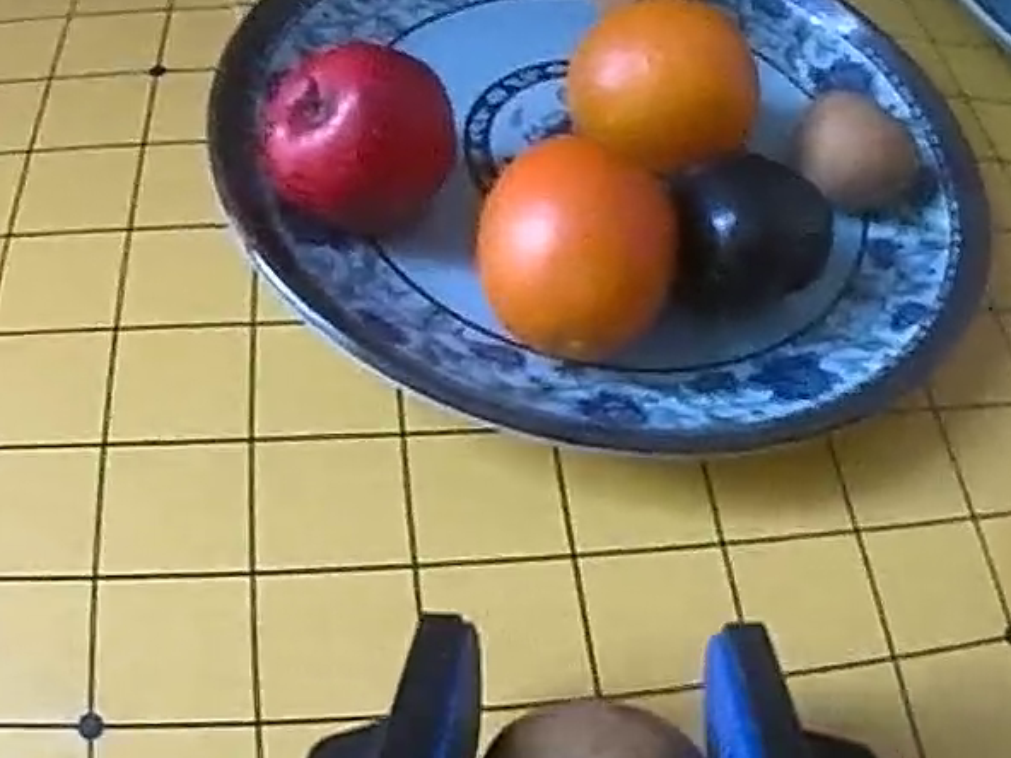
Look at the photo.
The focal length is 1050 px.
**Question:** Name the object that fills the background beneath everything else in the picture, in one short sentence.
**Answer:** It is a yellow board marked with a grid of black lines, like a Go board.

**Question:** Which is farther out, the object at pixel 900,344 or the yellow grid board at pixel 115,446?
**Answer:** The object at pixel 900,344

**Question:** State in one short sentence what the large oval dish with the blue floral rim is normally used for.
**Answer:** It is normally used for holding or serving food.

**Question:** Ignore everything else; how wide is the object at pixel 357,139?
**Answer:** 3.2 cm

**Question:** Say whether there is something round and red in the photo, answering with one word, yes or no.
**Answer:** Yes

